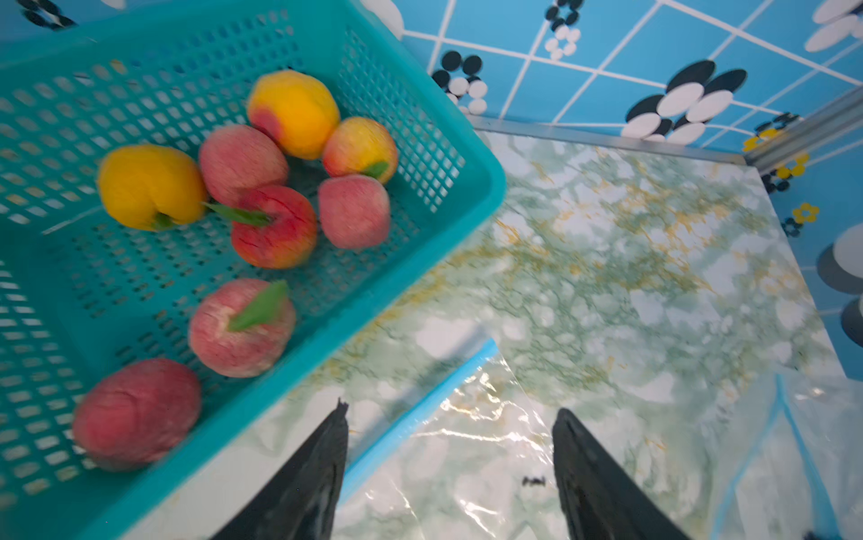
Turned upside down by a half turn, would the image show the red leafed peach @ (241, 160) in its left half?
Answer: No.
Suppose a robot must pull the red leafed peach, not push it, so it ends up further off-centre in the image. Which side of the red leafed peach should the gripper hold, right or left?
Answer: Left.
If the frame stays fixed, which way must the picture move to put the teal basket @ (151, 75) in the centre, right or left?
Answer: Right.
